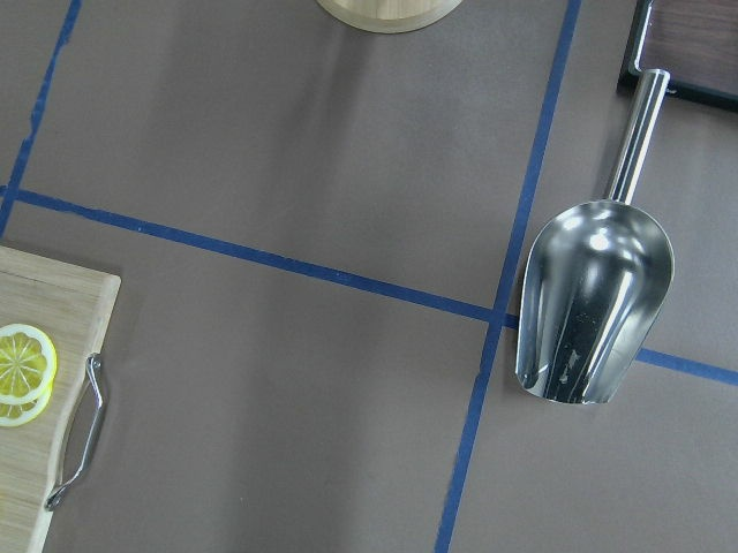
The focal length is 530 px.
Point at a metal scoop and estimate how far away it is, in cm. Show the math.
Location: (601, 262)
Edges: (559, 215), (673, 263)
Apparent span = √((673 - 559)² + (263 - 215)²) = 124 px
Physical span ≈ 8.2 cm
Distance = focal length · physical span / apparent span = 530 · 8.2 / 124 = 35.0 cm
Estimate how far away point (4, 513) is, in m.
0.391
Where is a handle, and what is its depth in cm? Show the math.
Location: (654, 80)
Edges: (616, 199), (657, 70)
Apparent span = √((657 - 616)² + (199 - 70)²) = 135 px
Physical span ≈ 9.7 cm
Distance = focal length · physical span / apparent span = 530 · 9.7 / 135 = 38.1 cm
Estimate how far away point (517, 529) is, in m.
0.387
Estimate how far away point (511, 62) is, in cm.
42.6
